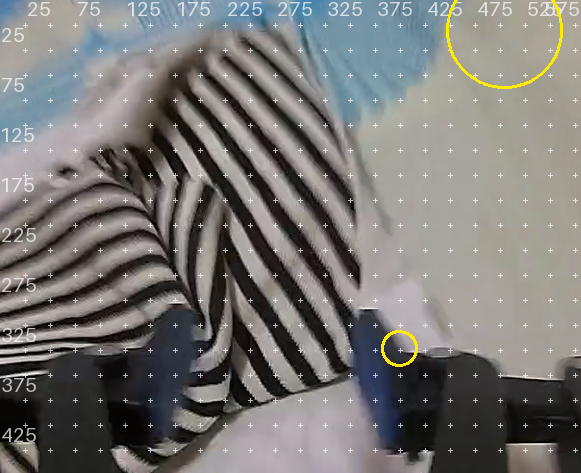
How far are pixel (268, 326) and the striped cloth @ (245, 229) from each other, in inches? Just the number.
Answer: 2.3
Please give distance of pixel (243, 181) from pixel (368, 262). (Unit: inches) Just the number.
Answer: 3.4
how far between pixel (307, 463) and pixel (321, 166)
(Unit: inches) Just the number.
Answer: 6.2
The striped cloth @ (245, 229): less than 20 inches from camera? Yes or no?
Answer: Yes
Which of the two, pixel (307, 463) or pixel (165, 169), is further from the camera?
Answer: pixel (165, 169)
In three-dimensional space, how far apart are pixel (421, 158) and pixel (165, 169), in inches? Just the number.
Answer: 5.7
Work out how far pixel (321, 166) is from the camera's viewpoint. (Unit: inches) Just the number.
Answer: 14.0
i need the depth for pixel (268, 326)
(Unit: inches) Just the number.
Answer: 12.3
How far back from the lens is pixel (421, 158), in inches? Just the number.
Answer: 13.5
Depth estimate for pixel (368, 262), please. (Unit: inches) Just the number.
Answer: 12.7
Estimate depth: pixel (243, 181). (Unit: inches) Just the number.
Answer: 14.2
